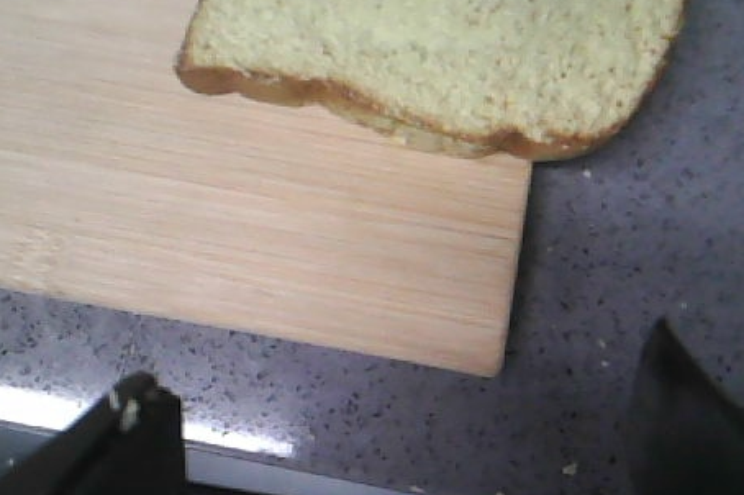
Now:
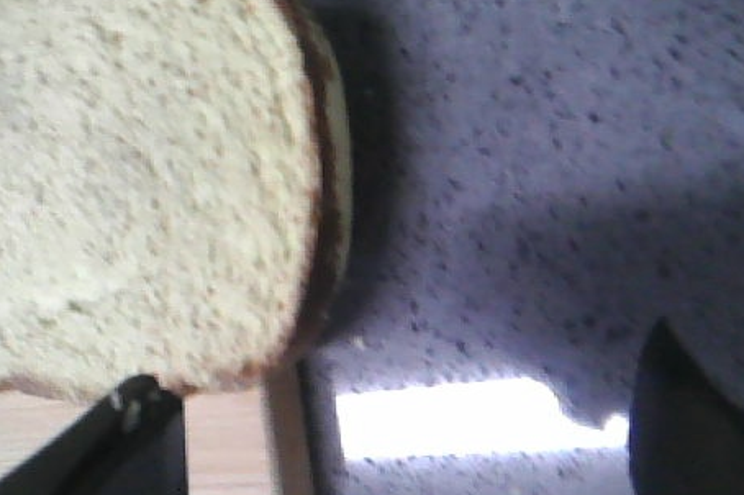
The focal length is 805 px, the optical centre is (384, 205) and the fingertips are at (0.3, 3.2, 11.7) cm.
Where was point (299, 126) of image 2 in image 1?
out of view
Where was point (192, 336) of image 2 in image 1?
[534, 101]
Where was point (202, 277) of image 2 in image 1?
[558, 64]
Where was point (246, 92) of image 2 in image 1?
out of view
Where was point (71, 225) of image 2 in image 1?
out of view
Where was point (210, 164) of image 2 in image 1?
out of view
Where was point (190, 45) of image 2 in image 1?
out of view
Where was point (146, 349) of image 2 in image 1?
[485, 98]
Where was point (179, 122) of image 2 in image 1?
out of view
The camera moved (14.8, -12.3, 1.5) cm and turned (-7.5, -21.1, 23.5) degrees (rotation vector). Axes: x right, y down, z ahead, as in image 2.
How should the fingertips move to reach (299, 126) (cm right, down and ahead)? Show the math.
In image 1: out of view, so can't triangulate
Estimated depth ≈ 17.8 cm
Right of the camera = (x - centre x) * depth / focal length = (299 - 384) * 17.8 / 805 = -1.9 cm
Down from the camera = (y - centre y) * depth / focal length = (126 - 205) * 17.8 / 805 = -1.7 cm
From the fingertips = (right, down, depth) - fingertips = (-1.9, -1.7, 17.8) - (0.3, 3.2, 11.7) = (-2.2, -4.9, 6.1) cm
Between the fingers? no
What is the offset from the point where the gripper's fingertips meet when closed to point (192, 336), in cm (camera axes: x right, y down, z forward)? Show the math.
In image 1: (534, 101)
Lens distortion: small
Without the rotation = (534, 101) rotated by (7.5, 21.1, -23.5) degrees = (790, -158)
Parallax in x = 790 - 192 = 598 px
Pixels from centre = 790 - 384 = 406 px
Depth = (focal length * move right - pixels from centre * move ahead) / parallax = (805 * 14.8 - 406 * 1.5) / 598 = (11914 - 609) / 598 = 11305 / 598 = 18.9 cm
Right of the camera = (x - centre x) * depth / focal length = (192 - 384) * 18.9 / 805 = -4.5 cm
Down from the camera = (y - centre y) * depth / focal length = (336 - 205) * 18.9 / 805 = 3.1 cm
From the fingertips = (right, down, depth) - fingertips = (-4.5, 3.1, 18.9) - (0.3, 3.2, 11.7) = (-4.8, -0.1, 7.2) cm
Between the fingers? no
